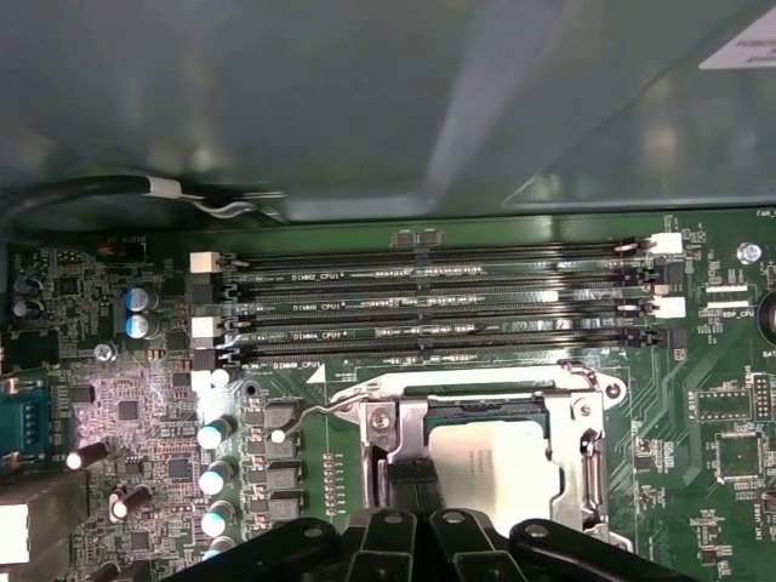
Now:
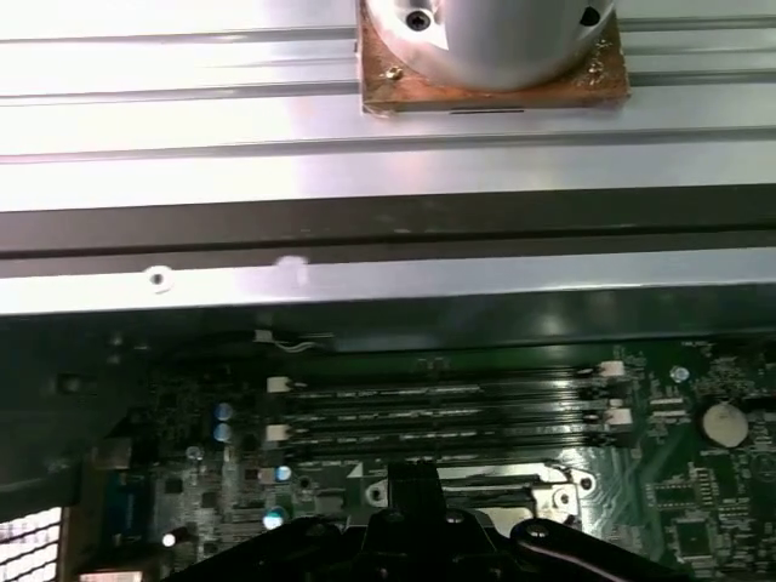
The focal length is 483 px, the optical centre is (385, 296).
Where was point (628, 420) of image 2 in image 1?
[678, 312]
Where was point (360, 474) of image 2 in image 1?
[323, 379]
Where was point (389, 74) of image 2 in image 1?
out of view
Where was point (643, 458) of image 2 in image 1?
[688, 361]
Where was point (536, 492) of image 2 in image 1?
[550, 402]
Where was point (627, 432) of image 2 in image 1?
[673, 327]
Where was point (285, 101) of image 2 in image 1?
out of view
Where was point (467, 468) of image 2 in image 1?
[462, 372]
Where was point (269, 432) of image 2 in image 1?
[195, 326]
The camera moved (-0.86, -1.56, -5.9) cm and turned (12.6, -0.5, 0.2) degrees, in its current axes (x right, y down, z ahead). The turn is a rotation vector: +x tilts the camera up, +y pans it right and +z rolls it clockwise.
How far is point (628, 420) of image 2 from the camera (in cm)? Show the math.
Match in image 1: (678, 312)
Lens distortion: small
Without the rotation = (678, 312) rotated by (-12.6, 0.5, -0.2) degrees = (694, 420)
Parallax in x = 694 - 628 = 66 px
Pixels from centre = 694 - 385 = 309 px
Depth = (focal length * move right - pixels from centre * move ahead) / parallax = (483 * (-0.86) - 309 * (-5.9)) / 66 = (-415.38 - (-1823.1)) / 66 = 1407.72 / 66 = 21.3 cm
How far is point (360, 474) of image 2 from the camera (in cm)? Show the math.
Match in image 1: (323, 379)
Lens distortion: small
Without the rotation = (323, 379) rotated by (-12.6, 0.5, -0.2) degrees = (324, 495)
Parallax in x = 324 - 360 = -36 px
Pixels from centre = 324 - 385 = -61 px
Depth = (focal length * move right - pixels from centre * move ahead) / parallax = (483 * (-0.86) - (-61) * (-5.9)) / (-36) = (-415.38 - 359.9) / (-36) = -775.28 / (-36) = 21.5 cm
